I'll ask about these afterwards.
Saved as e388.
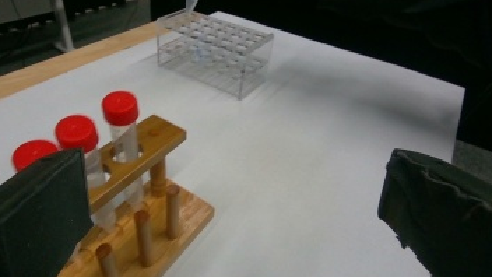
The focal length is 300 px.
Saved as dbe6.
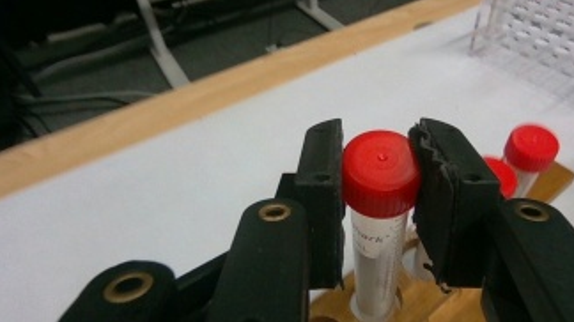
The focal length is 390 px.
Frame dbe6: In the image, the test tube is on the right.
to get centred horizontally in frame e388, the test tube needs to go right.
